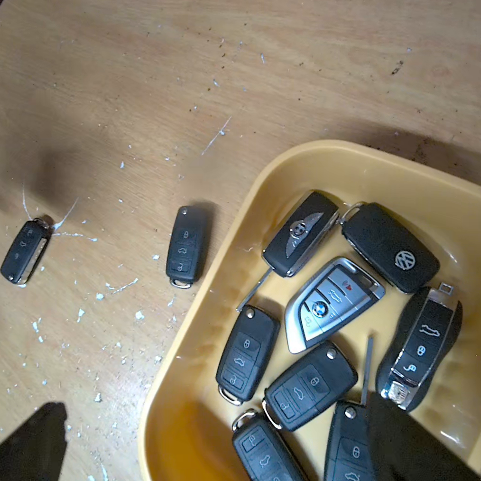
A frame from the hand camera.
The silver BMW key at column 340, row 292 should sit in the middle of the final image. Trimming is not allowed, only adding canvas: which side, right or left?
right
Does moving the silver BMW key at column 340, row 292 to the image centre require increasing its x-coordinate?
no
